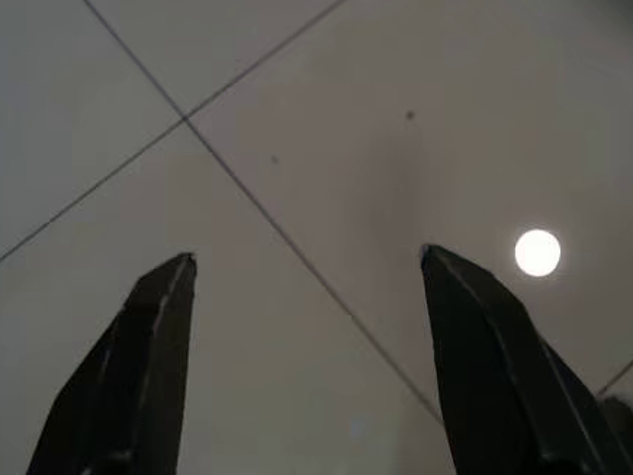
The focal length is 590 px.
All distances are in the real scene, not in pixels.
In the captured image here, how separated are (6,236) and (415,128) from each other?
576mm

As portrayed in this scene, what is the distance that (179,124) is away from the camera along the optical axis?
803 mm

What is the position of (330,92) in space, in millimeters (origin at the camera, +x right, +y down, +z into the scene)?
(19, -197, 810)

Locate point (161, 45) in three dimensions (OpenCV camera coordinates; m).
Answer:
(-0.220, -0.274, 0.831)

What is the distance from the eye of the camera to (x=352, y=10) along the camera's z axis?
835 millimetres

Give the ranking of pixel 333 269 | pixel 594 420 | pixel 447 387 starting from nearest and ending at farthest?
1. pixel 594 420
2. pixel 447 387
3. pixel 333 269

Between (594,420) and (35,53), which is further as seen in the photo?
(35,53)

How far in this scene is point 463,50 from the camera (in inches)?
32.70

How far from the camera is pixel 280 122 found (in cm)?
80.1

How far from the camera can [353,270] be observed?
0.745 metres

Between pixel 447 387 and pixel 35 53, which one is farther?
pixel 35 53

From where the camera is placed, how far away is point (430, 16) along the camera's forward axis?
0.833m

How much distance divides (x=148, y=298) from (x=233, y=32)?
2.630ft

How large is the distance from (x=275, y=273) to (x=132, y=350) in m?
0.667

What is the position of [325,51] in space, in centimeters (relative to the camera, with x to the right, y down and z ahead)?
(1.4, -25.7, 82.3)

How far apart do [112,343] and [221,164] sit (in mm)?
719

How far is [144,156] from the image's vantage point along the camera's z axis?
79.8cm

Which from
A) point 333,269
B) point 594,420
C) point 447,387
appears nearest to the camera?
point 594,420

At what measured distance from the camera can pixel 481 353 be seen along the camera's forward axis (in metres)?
0.087

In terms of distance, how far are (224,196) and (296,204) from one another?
0.095m

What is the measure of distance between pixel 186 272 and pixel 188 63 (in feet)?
2.543

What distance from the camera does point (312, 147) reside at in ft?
2.598

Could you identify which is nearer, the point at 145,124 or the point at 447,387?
the point at 447,387
